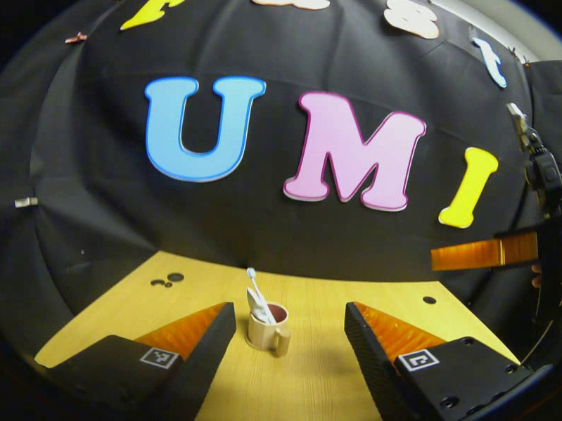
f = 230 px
**Question:** How far would I have to move to get from the spot at (157, 180) to the cup located at (268, 332) in a straight line?
A: 956 mm
B: 289 mm
C: 1737 mm
D: 526 mm
**Answer:** D: 526 mm

**Question:** How far would I have to move to get from the spot at (273, 358) to the spot at (410, 307) in a straight line?
A: 281 mm
B: 472 mm
**Answer:** B: 472 mm

**Question:** How far would I have to move to get from the spot at (193, 81) to the spot at (154, 194) in a straight line?
A: 379 mm
B: 773 mm
**Answer:** A: 379 mm

**Question:** How far would I have to move to get from the spot at (252, 152) to the spot at (342, 205) in a straight line?
A: 284 mm
B: 433 mm
C: 660 mm
D: 1005 mm
**Answer:** A: 284 mm

